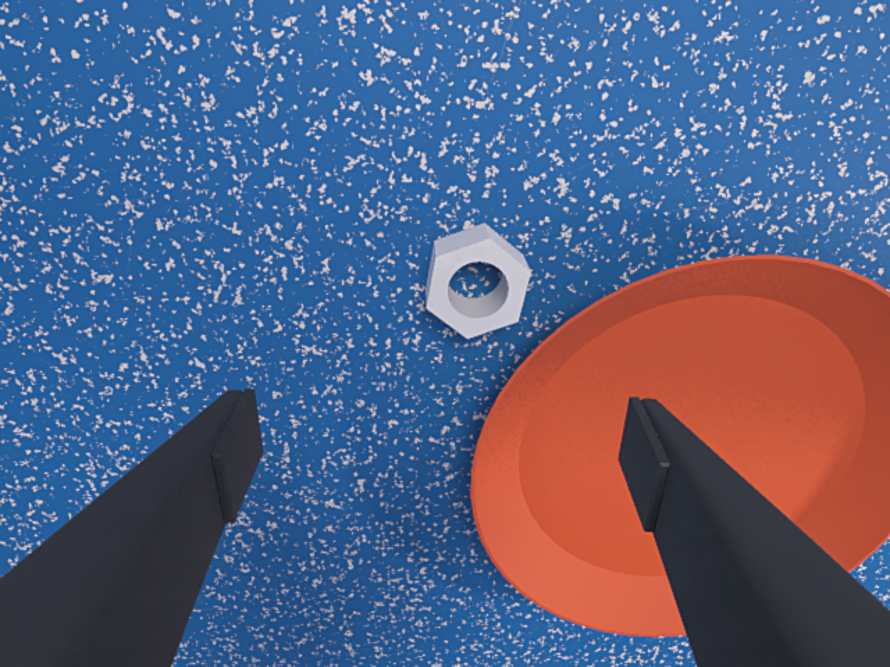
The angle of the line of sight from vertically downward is 27°.
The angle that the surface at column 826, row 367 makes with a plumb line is 90°.
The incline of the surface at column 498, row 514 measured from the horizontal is 38°.
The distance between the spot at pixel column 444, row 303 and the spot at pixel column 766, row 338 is 125 mm.
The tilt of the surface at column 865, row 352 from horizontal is 36°.
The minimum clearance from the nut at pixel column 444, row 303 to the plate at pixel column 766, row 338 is 11 mm.
